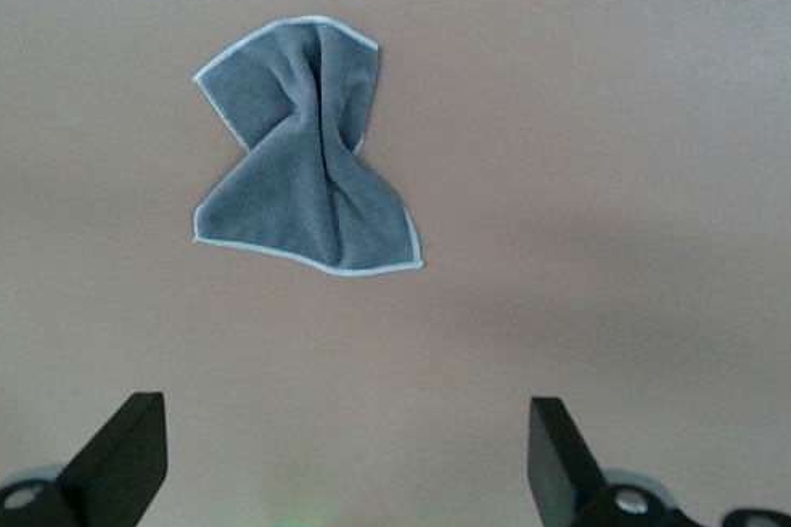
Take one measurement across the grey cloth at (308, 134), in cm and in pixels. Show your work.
Physical span ≈ 22.9 cm
Edge pixels: (308, 16), (308, 262)
Apparent span = 262 - 16 = 246 px
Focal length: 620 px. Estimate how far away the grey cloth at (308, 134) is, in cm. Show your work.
Distance from the camera = focal length × physical span / apparent span = 620 × 22.9 / 246 = 57.7 cm
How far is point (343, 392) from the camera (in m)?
0.636
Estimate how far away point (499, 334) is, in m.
0.617
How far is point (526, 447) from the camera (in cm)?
64.7
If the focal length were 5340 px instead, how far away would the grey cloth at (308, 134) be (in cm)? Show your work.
Distance from the camera = focal length × physical span / apparent span = 5340 × 22.9 / 246 = 497.1 cm
